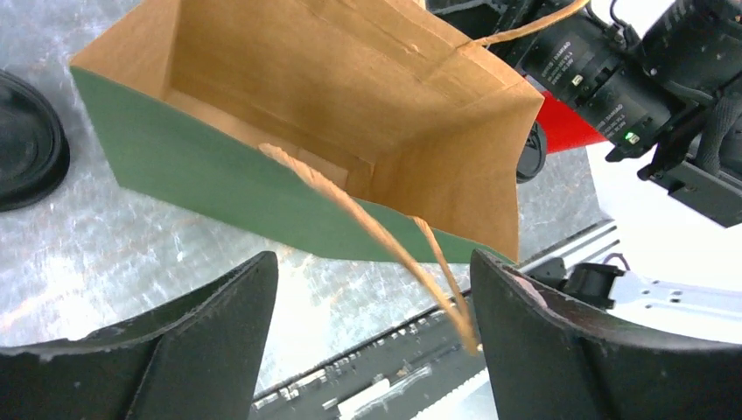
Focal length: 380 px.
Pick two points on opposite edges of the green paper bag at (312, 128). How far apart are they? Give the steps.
Real size ≈ 23.7 cm
Opposite edges: (92, 124), (527, 133)
Size in the image = √((527 − 92)² + (133 − 124)²) = 435 px
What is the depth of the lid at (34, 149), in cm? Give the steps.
Real size ≈ 8.4 cm
Opposite edges: (34, 202), (35, 89)
Size in the image = √((35 − 34)² + (202 − 89)²) = 113 px
Distance from the camera = focal length × real size ÷ size in the image = 380 × 8.4 ÷ 113 = 28.2 cm
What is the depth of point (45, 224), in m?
0.314
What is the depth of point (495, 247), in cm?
25.8
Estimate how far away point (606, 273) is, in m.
0.489
